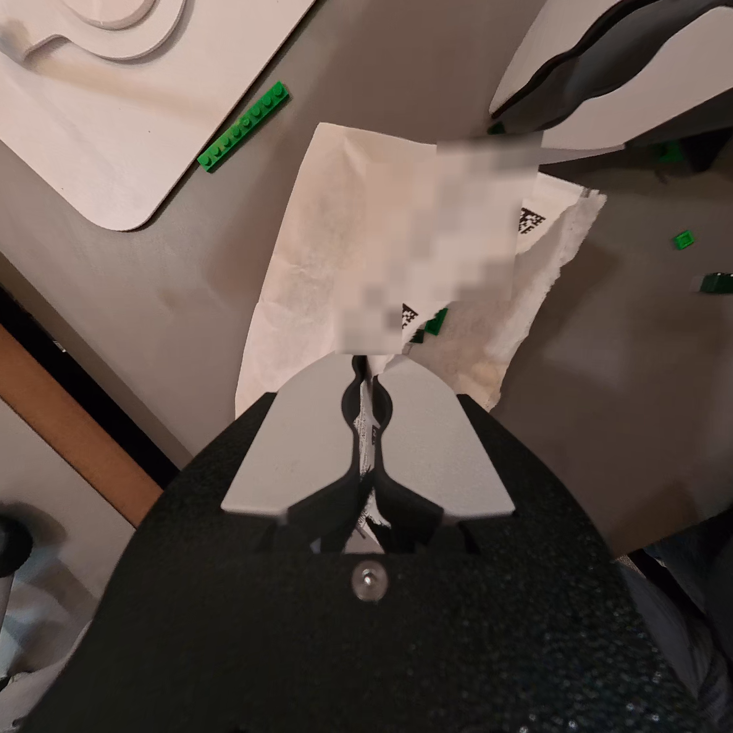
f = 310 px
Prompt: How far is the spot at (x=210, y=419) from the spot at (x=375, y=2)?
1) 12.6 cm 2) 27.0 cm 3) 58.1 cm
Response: 2) 27.0 cm

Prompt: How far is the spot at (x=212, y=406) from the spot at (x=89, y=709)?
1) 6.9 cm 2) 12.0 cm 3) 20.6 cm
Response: 3) 20.6 cm

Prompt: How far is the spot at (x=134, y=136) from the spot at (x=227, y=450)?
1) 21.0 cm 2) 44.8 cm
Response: 1) 21.0 cm

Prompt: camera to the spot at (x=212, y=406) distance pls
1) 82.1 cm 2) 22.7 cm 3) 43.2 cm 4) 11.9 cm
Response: 2) 22.7 cm

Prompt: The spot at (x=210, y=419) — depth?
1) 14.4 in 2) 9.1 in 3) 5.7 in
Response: 2) 9.1 in

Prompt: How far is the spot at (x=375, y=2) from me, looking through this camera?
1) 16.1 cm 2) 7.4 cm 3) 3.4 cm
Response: 1) 16.1 cm

